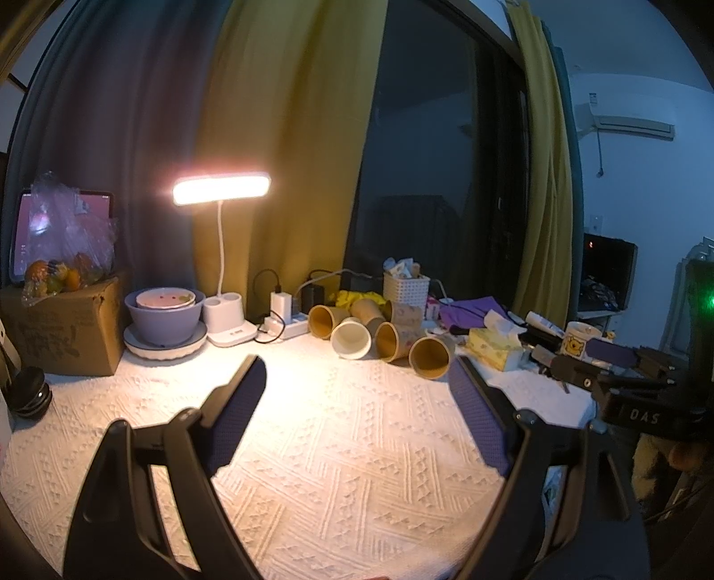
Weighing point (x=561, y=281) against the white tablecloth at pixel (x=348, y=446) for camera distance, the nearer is the white tablecloth at pixel (x=348, y=446).
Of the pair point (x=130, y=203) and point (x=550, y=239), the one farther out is point (x=550, y=239).
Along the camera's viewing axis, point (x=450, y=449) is twenty-seven centimetres out.
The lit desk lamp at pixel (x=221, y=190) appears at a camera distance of thirty-five centimetres.
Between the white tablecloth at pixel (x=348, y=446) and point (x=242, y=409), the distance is twenty-four centimetres.
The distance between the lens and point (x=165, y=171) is thirty-nine centimetres.
